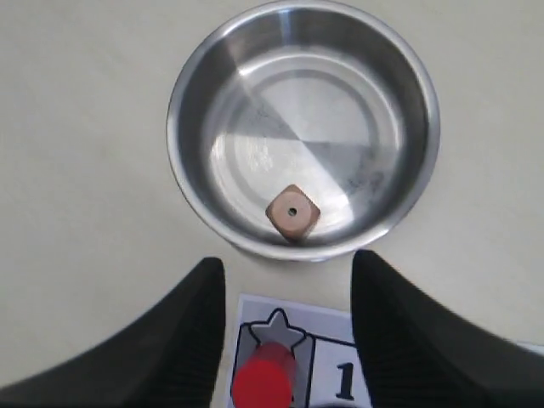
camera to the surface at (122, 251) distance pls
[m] 0.313 m
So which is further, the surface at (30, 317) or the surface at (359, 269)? The surface at (30, 317)
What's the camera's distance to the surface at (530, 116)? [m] 0.307 m
